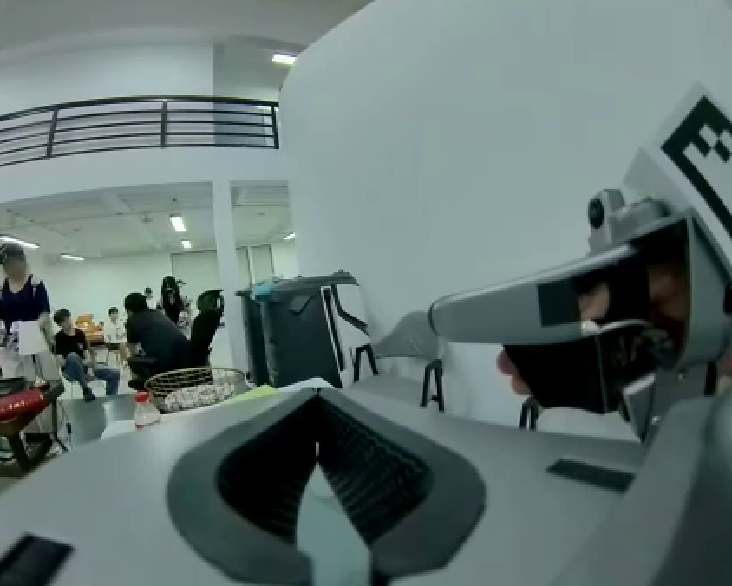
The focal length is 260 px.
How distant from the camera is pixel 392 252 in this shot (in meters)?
1.77

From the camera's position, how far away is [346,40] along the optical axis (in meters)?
1.62

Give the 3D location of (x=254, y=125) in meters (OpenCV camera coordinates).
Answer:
(-1.436, -2.248, 2.853)

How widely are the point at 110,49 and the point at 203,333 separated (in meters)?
4.36

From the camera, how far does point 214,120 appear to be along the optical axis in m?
2.60

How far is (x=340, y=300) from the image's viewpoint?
5.568 ft

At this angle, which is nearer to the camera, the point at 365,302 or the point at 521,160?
the point at 521,160

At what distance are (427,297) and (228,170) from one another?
8.815ft

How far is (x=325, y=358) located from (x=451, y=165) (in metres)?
1.33

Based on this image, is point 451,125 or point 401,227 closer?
point 451,125

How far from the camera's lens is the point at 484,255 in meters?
1.26

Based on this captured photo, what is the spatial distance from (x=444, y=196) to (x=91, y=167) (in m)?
3.56

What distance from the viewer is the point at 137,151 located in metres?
2.01

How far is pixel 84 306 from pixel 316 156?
636.3 centimetres

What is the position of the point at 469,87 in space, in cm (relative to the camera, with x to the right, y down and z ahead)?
(57.2, -101.0, 108.8)

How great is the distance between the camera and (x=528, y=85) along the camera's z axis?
888 mm

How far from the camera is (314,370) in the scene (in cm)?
161.2

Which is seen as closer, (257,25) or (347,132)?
(347,132)

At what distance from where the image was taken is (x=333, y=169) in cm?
214.6

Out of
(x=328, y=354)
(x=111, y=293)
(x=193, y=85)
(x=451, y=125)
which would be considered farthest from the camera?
(x=111, y=293)

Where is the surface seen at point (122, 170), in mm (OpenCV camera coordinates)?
(-2673, -1325, 1930)

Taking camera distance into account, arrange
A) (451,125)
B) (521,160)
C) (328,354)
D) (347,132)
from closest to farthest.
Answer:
(521,160) → (451,125) → (328,354) → (347,132)

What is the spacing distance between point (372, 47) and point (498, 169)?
1363 millimetres
